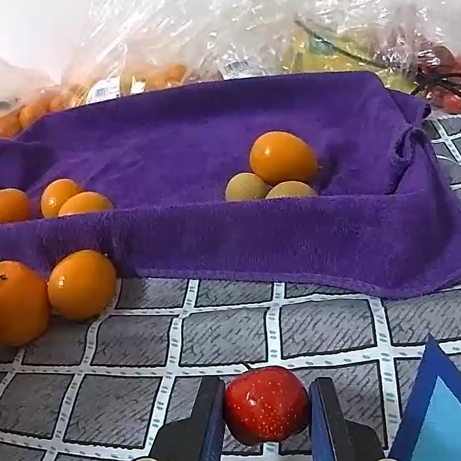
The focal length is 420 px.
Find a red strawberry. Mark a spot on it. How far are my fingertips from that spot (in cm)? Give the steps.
Where the fingertips would meet: pixel (270, 399), depth ≈ 12.9 cm
Red strawberry: pixel (266, 406), depth ≈ 10.6 cm
Ahead = object depth − fingertip depth = 10.6 − 12.9 = -2.3 cm
Right of the fingertips ≈ -0.1 cm
Down from the fingertips ≈ -0.5 cm
Total distance = √(ahead² + right² + down²) = √((-2.3)² + (-0.1)² + (-0.5)²) = 2.4 cm
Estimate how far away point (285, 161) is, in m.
0.22
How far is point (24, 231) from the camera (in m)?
0.20
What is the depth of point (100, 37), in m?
0.41
